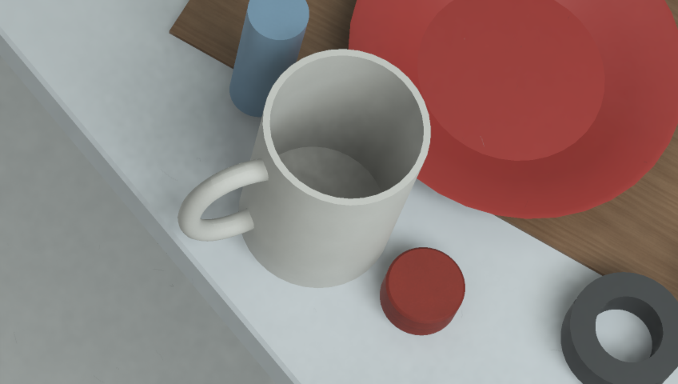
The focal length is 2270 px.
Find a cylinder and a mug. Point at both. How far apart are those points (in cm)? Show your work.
Cylinder: at (422, 291), depth ≈ 103.7 cm
Mug: at (333, 150), depth ≈ 107.4 cm
Difference across the image ≈ 7.7 cm
Depth difference = 107.4 − 103.7 = 3.7 cm
Distance = √(difference across the image² + depth difference²) = √(7.7² + 3.7²) = 8.5 cm
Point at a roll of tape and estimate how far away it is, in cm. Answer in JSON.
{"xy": [635, 302], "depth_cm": 105.4}
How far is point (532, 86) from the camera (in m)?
1.10
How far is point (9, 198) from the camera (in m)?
1.96
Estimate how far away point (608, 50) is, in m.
1.11
